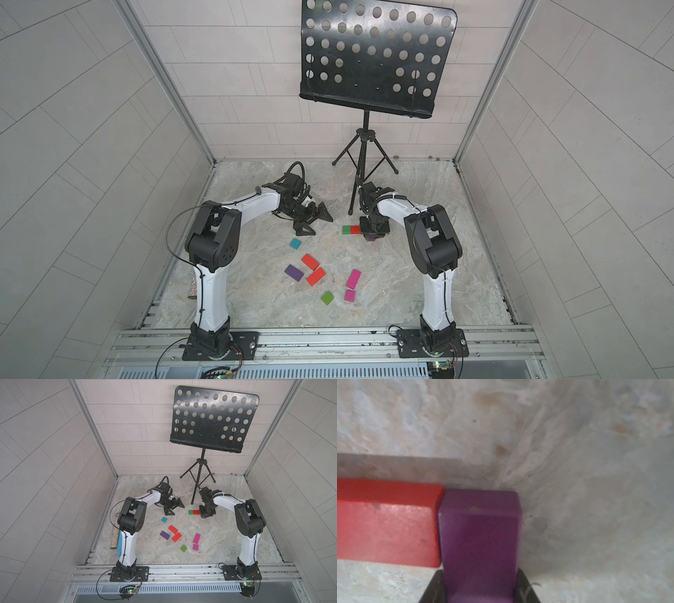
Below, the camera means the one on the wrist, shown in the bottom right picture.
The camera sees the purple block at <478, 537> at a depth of 0.071 metres.
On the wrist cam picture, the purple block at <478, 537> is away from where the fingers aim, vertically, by 0.034 metres up.
